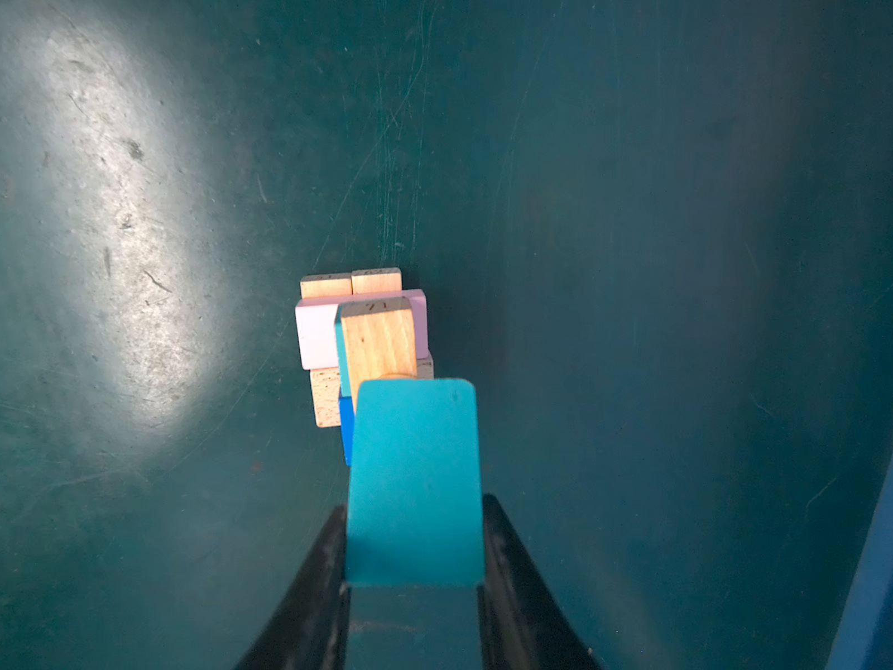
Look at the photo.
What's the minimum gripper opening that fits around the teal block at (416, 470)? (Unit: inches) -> Just about 1.1 inches.
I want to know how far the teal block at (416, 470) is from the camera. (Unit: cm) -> That's 8.4 centimetres.
